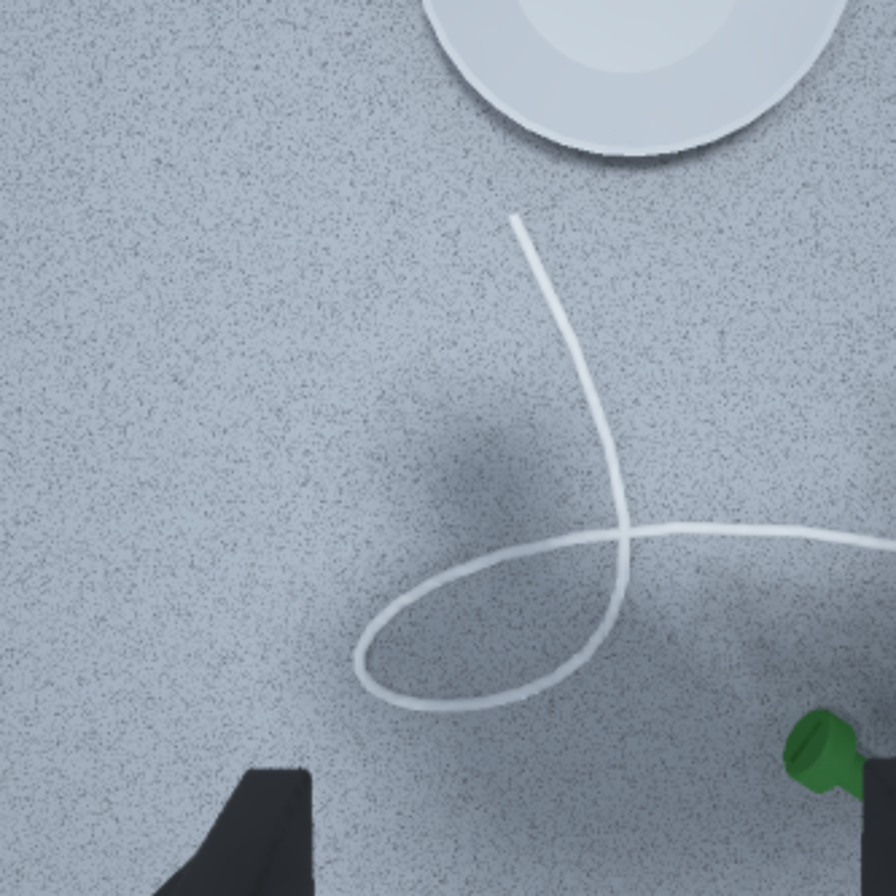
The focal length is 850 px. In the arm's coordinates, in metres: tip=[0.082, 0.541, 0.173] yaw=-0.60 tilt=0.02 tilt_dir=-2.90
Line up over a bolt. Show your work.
Bolt: pixel (824, 754)
Where the gripper would land: (531, 484)
Gap right in the image: about 0.109 m
Gap up in the image: about -0.100 m
Image right, in the arm's axes = (cos(yaw), sin(yaw)) = (cos(-0.60), sin(-0.60)) = (0.825, -0.565)
Image up, in the arm's axes = (-sin(yaw), cos(yaw)) = (0.565, 0.825)
Move = gap right * image right + gap up * image up = 0.109 * (0.825, -0.565) + (-0.100) * (0.565, 0.825) = (0.033, -0.144) m
Goal = tip + move = (0.082, 0.541) + (0.033, -0.144) = (0.115, 0.397) m
Length of the move = sqrt(0.033^2 + (-0.144)^2) = 0.148 m
Lined up already (within 0.02 m)? 0.148 >= 0.02, so no
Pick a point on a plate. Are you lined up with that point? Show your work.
Plate: pixel (633, 1)
Where the gripper would land: (531, 484)
Gap right in the image: about 0.040 m
Gap up in the image: about 0.189 m
Image right, in the arm's axes = (cos(yaw), sin(yaw)) = (cos(-0.60), sin(-0.60)) = (0.825, -0.565)
Image up, in the arm's axes = (-sin(yaw), cos(yaw)) = (0.565, 0.825)
Move = gap right * image right + gap up * image up = 0.040 * (0.825, -0.565) + 0.189 * (0.565, 0.825) = (0.140, 0.133) m
Goal = tip + move = (0.082, 0.541) + (0.140, 0.133) = (0.222, 0.674) m
Length of the move = sqrt(0.140^2 + 0.133^2) = 0.193 m
Lined up (within 0.02 m)? 0.193 >= 0.02, so no
